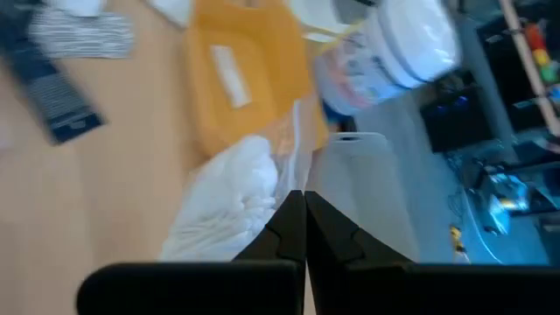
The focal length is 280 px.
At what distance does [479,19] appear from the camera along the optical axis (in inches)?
102.54

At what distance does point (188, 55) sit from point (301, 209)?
29.7 centimetres

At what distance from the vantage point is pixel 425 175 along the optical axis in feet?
7.880

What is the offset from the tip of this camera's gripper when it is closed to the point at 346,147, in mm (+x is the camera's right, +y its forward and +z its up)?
(97, 339, 31)

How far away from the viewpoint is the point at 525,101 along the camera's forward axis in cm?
233.7

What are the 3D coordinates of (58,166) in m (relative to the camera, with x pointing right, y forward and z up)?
(-0.193, 0.246, -0.010)

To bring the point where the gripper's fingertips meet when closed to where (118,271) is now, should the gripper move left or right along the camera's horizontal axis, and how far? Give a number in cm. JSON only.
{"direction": "left", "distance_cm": 3.0}

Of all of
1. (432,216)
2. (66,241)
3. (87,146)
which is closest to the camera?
(66,241)

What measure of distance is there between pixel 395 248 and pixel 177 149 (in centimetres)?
33.5

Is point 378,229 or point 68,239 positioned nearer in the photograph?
point 68,239

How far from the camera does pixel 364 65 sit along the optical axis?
32.8cm

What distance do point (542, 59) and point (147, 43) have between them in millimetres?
2990

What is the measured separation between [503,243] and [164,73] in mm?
3820

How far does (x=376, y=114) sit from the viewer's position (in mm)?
2203

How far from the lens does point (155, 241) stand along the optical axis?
0.913 feet

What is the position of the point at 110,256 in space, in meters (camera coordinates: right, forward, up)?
(-0.150, 0.253, -0.091)

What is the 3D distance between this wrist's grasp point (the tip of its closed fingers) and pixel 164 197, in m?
0.227

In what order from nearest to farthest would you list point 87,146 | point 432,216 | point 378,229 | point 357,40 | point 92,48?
point 87,146 → point 92,48 → point 357,40 → point 378,229 → point 432,216

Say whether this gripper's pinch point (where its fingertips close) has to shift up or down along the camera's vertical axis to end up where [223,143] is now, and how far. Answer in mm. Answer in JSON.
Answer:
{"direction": "up", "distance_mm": 30}

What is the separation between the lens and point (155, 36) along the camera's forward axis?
334 millimetres

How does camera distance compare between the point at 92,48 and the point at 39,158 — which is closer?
the point at 39,158

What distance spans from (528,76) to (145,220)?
118.95 inches

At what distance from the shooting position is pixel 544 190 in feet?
10.004

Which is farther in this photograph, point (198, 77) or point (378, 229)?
point (378, 229)

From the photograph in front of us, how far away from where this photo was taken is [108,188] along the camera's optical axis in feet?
0.872

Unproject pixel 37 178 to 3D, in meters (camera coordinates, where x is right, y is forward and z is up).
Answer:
(-0.202, 0.236, -0.019)

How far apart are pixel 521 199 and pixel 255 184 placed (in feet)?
12.647
